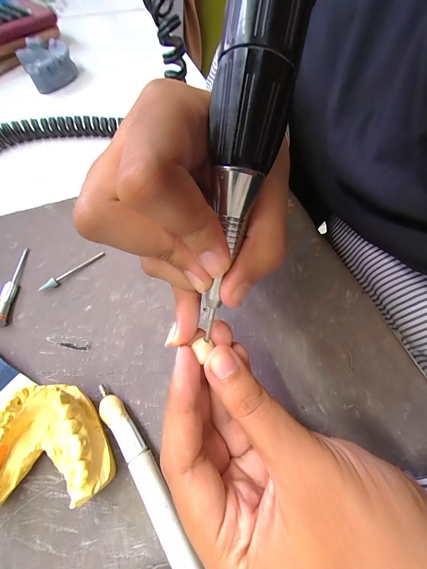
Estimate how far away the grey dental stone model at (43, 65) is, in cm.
28.5
